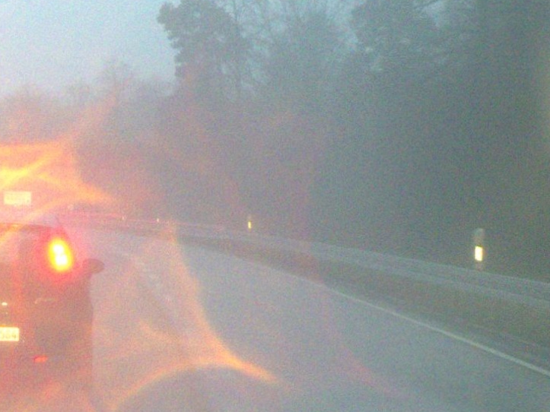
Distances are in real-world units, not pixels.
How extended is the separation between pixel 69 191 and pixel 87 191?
0.43 feet

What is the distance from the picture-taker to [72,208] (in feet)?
62.3

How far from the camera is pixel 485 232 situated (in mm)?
43655

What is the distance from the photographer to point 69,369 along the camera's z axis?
19.1 meters

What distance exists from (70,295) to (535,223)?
82.8ft

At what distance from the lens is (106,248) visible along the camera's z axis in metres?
19.2

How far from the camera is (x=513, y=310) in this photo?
43.6m

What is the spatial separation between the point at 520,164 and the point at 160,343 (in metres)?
25.1

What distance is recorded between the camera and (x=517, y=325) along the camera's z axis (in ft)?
143

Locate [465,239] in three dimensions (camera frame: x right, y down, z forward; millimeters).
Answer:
(3151, 565, 43686)

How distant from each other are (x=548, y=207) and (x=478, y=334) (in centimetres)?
238

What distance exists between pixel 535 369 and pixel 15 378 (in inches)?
1002

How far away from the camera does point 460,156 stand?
43607 millimetres

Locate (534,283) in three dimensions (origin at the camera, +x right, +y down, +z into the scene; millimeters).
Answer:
(4296, 1282, 43609)

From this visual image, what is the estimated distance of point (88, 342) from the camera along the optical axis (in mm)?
19075

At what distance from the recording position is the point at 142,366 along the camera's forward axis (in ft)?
62.8

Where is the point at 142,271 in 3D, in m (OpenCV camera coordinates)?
(-0.97, 0.48, 19.09)

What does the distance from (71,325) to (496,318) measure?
82.6ft
